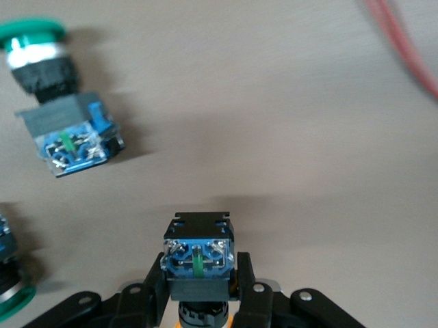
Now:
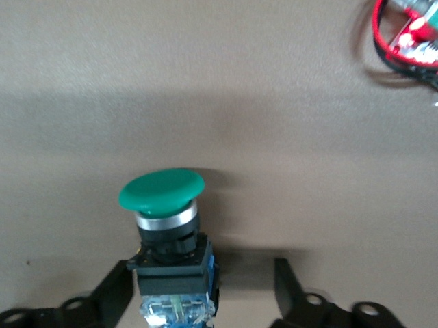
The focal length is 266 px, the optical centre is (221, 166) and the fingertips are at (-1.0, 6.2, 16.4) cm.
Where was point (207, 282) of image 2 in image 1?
[88, 116]
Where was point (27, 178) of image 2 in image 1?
out of view
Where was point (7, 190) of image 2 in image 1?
out of view
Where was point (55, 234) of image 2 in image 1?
out of view
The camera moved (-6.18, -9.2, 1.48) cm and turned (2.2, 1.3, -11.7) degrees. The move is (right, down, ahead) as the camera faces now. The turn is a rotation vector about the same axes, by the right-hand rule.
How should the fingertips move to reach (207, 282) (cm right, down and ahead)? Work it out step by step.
In image 1: (88, 116)
Lens distortion: small
Corrected for the turn = (88, 116) rotated by (-2.2, -1.3, 11.7) degrees = (94, 99)
Parallax in y = 99 - 282 = -183 px
Pixels from centre = 99 - 166 = -67 px
Depth = (focal length * move down - pixels from centre * move ahead) / parallax = (266 * (-9.2) - (-67) * 1.48) / (-183) = (-2447.2 - (-99.16)) / (-183) = -2348.04 / (-183) = 12.8 cm
Right of the camera = (x - centre x) * depth / focal length = (207 - 221) * 12.8 / 266 = -0.7 cm
Down from the camera = (y - centre y) * depth / focal length = (282 - 166) * 12.8 / 266 = 5.6 cm
From the fingertips = (right, down, depth) - fingertips = (-0.7, 5.6, 12.8) - (-1.0, 6.2, 16.4) = (0.3, -0.6, -3.6) cm
If I closed now, would that point be between the fingertips? maybe
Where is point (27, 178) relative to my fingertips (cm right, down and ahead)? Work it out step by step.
In image 1: out of view, so can't triangulate
Depth: about 14.4 cm
Right of the camera = (x - centre x) * depth / focal length = (27 - 221) * 14.4 / 266 = -10.5 cm
Down from the camera = (y - centre y) * depth / focal length = (178 - 166) * 14.4 / 266 = 0.6 cm
From the fingertips = (right, down, depth) - fingertips = (-10.5, 0.6, 14.4) - (-1.0, 6.2, 16.4) = (-9.5, -5.6, -2.0) cm
If I closed now, would that point be between the fingertips? no
